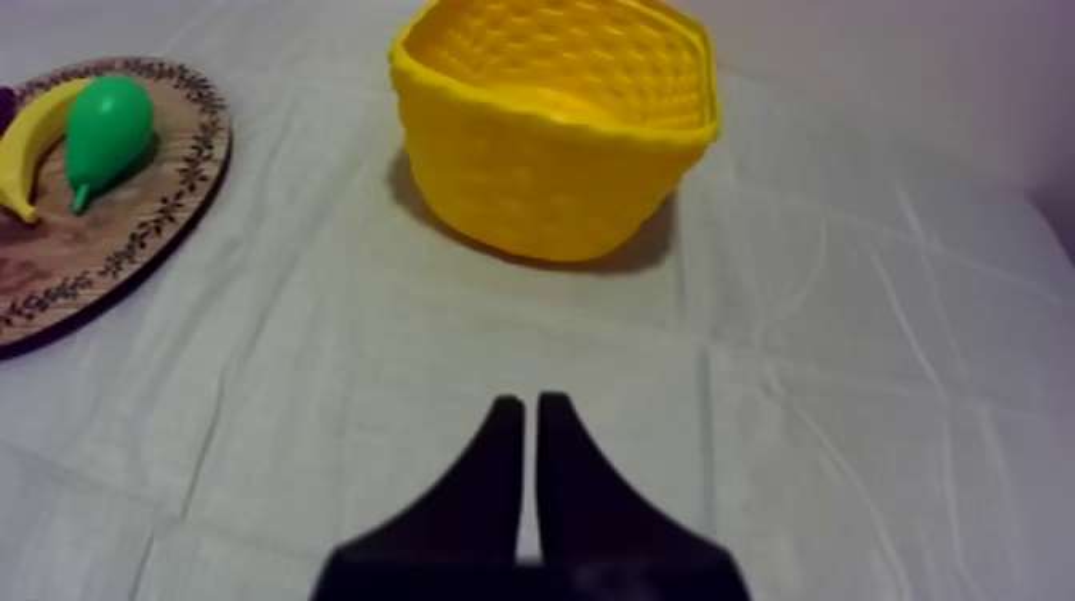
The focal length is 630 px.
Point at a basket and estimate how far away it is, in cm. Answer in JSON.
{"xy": [560, 130], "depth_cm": 28.3}
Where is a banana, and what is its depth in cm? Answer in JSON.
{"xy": [34, 146], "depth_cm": 31.3}
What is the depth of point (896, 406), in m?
0.355
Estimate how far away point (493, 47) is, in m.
0.449
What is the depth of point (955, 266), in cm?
48.3
